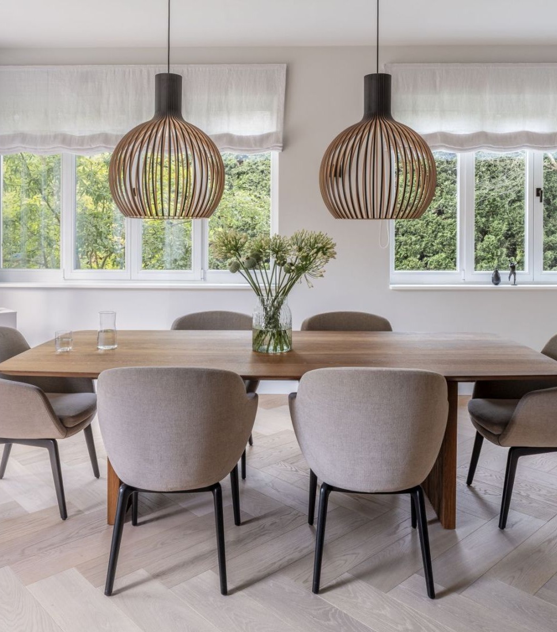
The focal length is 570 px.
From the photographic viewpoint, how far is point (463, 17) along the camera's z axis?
3857mm

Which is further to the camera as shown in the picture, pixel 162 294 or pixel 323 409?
pixel 162 294

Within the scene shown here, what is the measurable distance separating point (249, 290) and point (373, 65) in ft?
6.35

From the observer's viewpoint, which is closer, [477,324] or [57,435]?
[57,435]

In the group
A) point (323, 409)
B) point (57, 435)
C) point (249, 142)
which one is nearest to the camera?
point (323, 409)

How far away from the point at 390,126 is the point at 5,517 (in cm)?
231

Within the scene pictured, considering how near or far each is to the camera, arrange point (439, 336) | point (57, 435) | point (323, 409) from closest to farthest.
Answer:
point (323, 409)
point (57, 435)
point (439, 336)

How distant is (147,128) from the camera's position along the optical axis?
243cm

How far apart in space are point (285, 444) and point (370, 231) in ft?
6.20

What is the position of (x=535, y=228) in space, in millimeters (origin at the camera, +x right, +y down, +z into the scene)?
(2021, -685, 4505)

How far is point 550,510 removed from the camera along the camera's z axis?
2.46m

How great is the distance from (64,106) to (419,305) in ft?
10.2

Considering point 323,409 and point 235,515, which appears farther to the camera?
point 235,515

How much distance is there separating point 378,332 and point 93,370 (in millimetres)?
1547

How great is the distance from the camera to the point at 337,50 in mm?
4363

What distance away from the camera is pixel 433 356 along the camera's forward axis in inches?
94.6

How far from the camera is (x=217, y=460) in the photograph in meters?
1.85

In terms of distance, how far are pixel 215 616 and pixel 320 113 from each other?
364 centimetres

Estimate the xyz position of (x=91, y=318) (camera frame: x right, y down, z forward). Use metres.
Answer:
(-1.46, 0.02, 4.49)

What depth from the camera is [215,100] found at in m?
4.37

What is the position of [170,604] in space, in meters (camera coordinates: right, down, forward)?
(-0.35, 0.92, 1.81)

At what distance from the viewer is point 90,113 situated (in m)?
4.42

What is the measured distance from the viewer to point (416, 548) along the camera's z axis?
84.7 inches
